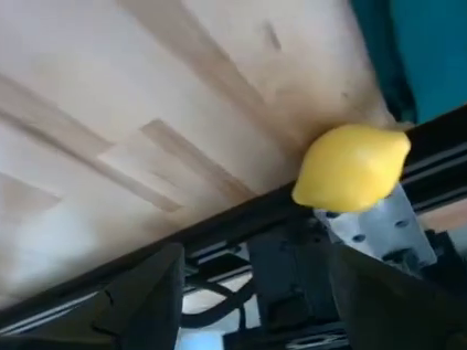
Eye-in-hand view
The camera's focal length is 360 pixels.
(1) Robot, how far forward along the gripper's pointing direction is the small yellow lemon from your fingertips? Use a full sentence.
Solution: Along the tool axis, the small yellow lemon sits beyond the tool tip by 6.6 centimeters.
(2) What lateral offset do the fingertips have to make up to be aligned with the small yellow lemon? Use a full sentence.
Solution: Centering the tool tip on the small yellow lemon calls for a sideways translation of 4.5 centimeters to the right.
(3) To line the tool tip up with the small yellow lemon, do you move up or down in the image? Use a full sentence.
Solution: The gripper, to aim squarely at the small yellow lemon, must move in the image up.
